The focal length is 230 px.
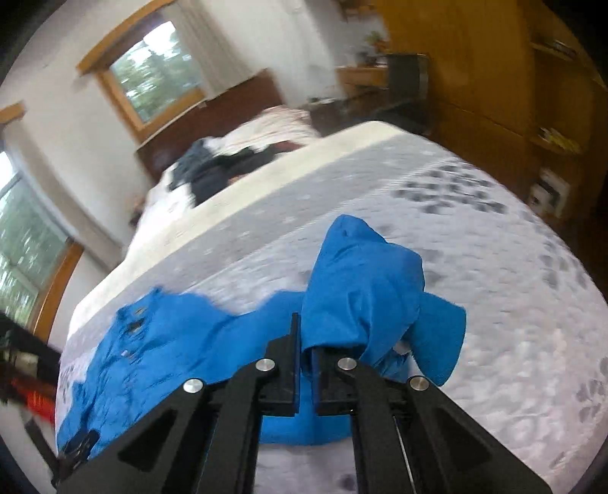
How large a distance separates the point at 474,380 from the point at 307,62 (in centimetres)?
294.1

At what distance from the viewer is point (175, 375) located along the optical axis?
0.248 meters

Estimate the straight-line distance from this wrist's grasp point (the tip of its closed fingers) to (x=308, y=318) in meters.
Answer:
0.028

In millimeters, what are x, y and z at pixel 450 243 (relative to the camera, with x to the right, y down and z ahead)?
(172, -17, 233)

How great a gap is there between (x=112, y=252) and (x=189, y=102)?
1832 mm

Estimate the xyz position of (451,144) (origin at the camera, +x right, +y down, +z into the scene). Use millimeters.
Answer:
(889, -683, 1070)

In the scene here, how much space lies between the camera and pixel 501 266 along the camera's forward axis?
188 mm

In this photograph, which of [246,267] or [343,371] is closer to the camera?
[343,371]

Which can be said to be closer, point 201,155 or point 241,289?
point 241,289

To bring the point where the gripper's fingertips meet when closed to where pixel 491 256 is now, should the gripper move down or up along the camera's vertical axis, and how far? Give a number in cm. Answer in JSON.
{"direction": "up", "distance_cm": 3.8}

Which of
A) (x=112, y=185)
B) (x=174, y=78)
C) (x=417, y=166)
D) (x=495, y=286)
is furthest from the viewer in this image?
(x=112, y=185)

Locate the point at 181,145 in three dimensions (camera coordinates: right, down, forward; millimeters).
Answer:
(-1380, -1264, 2147)

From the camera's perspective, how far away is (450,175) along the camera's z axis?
0.303m

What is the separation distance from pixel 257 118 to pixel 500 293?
2.397m

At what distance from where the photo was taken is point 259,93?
6.535 ft

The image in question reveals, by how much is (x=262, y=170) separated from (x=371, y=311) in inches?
22.02

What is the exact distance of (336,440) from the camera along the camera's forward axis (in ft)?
0.550

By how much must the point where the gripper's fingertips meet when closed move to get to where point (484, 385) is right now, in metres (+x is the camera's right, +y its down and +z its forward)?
(0.157, 0.075, 0.005)

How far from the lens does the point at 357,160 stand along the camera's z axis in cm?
42.4

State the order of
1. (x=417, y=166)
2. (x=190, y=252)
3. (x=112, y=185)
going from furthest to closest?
(x=112, y=185) > (x=190, y=252) > (x=417, y=166)

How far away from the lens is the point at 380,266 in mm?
111

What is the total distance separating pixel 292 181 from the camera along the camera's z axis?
46.6 cm

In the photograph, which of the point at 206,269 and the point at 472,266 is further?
the point at 206,269

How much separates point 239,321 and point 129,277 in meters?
0.482

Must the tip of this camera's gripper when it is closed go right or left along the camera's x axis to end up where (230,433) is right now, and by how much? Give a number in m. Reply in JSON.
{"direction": "left", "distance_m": 0.020}

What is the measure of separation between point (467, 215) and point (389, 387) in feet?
0.900

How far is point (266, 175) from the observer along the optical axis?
542mm
